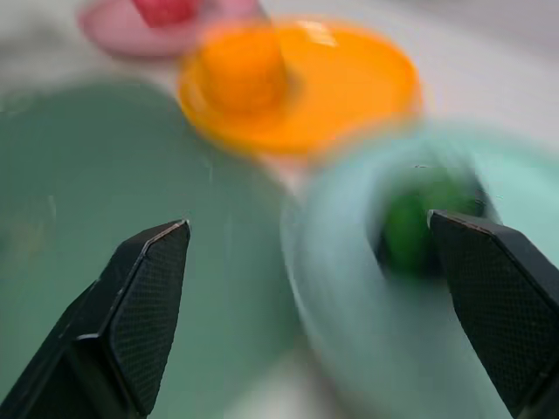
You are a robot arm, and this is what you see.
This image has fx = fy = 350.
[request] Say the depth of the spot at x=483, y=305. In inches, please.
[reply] About 3.0 in
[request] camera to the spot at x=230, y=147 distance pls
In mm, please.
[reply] About 255 mm
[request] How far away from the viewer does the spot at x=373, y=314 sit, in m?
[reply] About 0.158 m
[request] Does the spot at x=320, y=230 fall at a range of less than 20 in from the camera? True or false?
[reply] True
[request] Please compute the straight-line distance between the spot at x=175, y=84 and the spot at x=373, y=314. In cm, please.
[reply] About 26.6 cm
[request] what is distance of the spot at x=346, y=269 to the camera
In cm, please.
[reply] About 17.6 cm
